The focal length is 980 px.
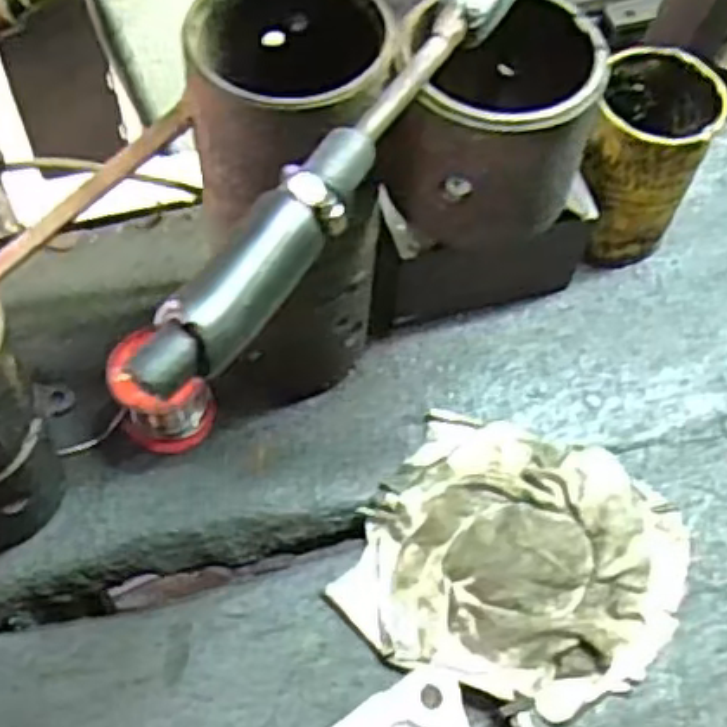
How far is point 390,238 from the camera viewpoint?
0.539 m

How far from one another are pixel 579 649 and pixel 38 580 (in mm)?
293

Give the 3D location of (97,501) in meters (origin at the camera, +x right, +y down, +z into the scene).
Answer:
(-0.150, 0.078, 0.542)

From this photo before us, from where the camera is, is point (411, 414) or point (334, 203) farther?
point (411, 414)

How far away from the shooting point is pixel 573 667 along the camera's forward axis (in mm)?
510

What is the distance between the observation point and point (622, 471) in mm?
549

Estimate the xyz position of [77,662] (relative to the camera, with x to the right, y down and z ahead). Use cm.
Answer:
(-15.1, 15.8, 50.3)

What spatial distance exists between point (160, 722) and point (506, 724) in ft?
0.585

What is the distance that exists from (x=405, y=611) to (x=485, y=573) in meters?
0.047

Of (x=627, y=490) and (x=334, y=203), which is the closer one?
(x=334, y=203)

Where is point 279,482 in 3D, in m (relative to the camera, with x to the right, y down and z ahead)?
(-0.048, 0.068, 0.554)

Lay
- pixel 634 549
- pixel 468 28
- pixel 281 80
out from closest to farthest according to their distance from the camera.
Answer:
pixel 468 28 < pixel 281 80 < pixel 634 549

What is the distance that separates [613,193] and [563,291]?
68 millimetres

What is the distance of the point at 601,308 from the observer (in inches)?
24.08

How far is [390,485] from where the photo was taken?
0.552 m

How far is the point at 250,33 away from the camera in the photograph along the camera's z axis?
1.500ft

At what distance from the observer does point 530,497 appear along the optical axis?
53.9 centimetres

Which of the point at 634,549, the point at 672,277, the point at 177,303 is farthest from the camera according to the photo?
the point at 672,277

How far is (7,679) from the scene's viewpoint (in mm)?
493

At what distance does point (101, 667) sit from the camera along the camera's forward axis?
0.503m

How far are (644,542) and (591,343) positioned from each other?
0.129m

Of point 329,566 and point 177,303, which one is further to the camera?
point 329,566

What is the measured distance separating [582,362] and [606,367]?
0.015 m
